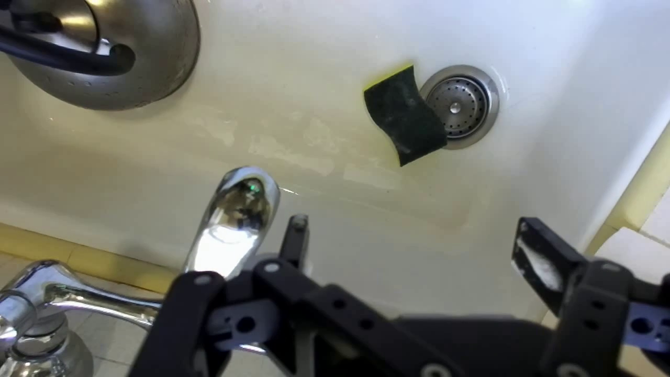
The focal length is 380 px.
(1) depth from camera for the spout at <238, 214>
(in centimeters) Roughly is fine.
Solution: 17 centimeters.
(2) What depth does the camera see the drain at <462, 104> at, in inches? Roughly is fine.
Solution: 20 inches.
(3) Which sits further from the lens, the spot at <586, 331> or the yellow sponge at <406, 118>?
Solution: The yellow sponge at <406, 118>.
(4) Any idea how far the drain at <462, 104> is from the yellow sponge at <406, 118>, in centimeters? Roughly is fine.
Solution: 8 centimeters.
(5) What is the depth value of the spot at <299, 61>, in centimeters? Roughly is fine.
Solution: 49 centimeters.
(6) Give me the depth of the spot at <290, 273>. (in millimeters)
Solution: 112 millimeters.
